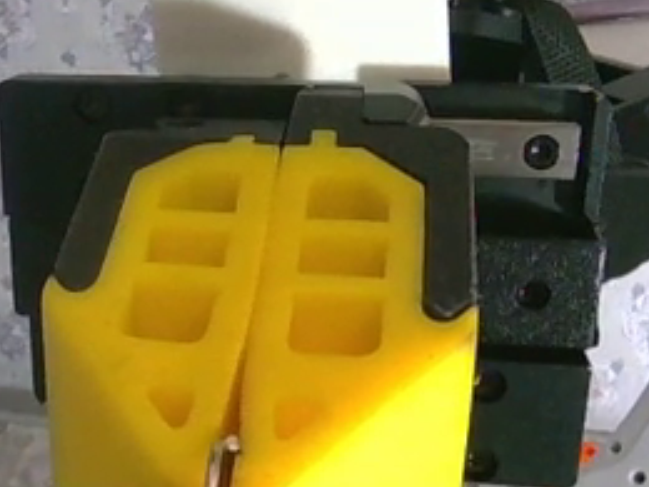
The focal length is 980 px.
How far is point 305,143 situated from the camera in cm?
14.0

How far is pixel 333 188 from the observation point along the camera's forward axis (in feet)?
0.434

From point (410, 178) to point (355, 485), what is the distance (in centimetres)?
4.8

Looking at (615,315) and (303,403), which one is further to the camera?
(615,315)

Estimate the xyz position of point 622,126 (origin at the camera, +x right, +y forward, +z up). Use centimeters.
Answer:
(8.0, 27.8, 3.2)

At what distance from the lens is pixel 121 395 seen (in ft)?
0.331

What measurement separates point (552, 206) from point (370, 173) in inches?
2.00

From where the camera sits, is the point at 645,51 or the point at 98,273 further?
the point at 645,51

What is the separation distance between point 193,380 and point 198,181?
1.47 inches

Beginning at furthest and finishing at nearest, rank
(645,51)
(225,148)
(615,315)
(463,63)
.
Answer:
(615,315)
(645,51)
(463,63)
(225,148)

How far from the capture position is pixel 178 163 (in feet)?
0.441

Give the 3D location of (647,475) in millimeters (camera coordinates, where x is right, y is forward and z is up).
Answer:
(138, 443, -101)

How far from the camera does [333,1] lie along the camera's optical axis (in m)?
0.167

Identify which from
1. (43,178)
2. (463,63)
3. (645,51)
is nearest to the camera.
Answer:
(43,178)

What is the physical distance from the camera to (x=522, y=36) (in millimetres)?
248

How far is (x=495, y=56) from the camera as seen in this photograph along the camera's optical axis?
24.9 cm

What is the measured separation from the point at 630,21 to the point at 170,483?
29.4 cm

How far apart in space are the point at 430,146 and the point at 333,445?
56 millimetres

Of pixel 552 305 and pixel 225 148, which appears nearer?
pixel 225 148

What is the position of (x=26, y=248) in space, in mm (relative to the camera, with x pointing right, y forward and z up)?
(-52, 165, -1)

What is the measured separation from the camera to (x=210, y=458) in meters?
0.094

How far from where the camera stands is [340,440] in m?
0.098

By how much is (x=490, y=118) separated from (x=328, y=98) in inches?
1.28
